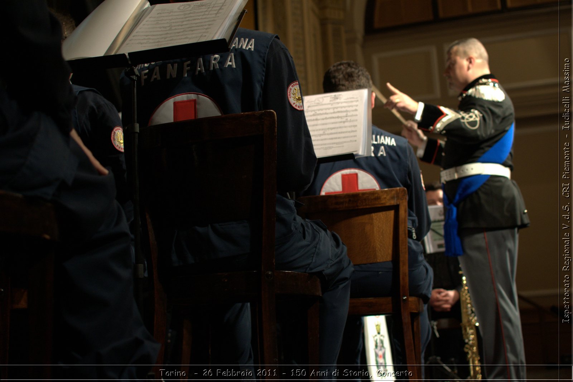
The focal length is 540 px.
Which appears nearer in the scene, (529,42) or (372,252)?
(372,252)

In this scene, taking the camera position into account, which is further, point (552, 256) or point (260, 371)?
point (552, 256)

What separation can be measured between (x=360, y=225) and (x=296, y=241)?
566mm

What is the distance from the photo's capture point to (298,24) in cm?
606

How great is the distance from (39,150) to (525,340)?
18.8 feet

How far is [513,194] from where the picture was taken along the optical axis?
9.13 ft

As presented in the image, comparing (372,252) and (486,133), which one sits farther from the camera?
(486,133)

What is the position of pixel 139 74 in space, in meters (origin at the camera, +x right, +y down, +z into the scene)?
(-0.46, -0.36, 1.68)

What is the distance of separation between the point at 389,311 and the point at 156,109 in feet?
3.61

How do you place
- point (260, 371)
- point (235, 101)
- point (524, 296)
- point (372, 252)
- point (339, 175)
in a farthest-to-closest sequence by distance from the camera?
point (524, 296) → point (339, 175) → point (372, 252) → point (235, 101) → point (260, 371)

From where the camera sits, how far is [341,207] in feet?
6.34

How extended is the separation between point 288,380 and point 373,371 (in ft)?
4.41

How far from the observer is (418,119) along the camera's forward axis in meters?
3.16

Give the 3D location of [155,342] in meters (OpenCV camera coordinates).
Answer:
(-0.25, 0.29, 1.02)

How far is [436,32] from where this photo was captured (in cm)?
778

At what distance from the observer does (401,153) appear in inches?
99.9

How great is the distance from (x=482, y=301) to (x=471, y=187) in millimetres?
588

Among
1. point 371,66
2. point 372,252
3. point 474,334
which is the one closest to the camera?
point 372,252

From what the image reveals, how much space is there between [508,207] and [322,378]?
1.58m

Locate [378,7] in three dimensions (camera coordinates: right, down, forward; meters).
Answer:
(1.39, -2.77, 8.17)

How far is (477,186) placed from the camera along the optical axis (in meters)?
2.83

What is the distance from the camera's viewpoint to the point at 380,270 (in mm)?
2018

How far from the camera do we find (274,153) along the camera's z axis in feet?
4.34
